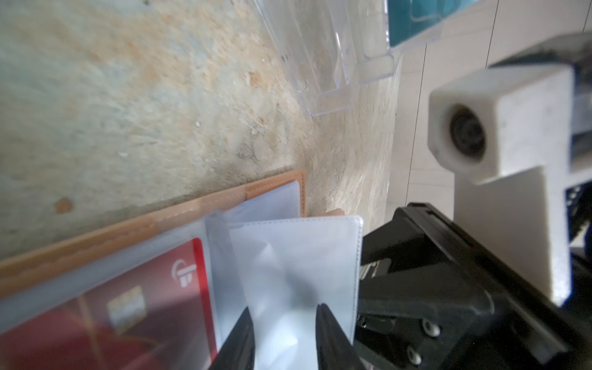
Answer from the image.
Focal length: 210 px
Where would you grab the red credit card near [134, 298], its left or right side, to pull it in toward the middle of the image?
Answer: right
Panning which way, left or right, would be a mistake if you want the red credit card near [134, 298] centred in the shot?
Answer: right
